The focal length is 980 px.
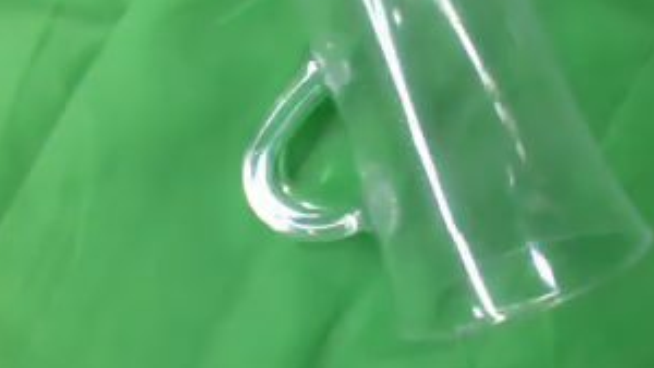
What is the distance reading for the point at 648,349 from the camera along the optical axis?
37.5 cm

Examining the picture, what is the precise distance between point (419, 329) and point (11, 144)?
16.0cm

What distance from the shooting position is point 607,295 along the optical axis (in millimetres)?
372

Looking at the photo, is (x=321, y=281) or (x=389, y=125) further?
(x=321, y=281)

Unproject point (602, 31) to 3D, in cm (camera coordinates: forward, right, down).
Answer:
(35.8, 10.2, -5.7)

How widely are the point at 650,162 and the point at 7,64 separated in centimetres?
23.7

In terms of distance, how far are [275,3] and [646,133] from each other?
0.147 metres

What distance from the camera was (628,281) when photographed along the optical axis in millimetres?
372

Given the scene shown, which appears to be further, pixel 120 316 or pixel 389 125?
pixel 120 316

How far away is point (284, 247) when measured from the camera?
14.37 inches

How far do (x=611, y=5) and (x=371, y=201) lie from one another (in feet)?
0.377

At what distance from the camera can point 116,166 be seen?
358mm

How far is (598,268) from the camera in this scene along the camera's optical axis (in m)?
0.365

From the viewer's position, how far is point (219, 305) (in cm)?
36.7

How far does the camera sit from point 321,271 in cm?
36.7

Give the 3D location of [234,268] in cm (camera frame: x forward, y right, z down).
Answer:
(36.6, -3.4, 3.1)

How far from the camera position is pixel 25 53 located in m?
0.351

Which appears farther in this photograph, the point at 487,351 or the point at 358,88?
the point at 487,351

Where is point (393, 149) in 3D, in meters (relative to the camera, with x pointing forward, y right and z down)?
(0.343, 0.023, -0.012)

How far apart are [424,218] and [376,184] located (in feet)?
0.069

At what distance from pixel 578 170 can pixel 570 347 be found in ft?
0.226
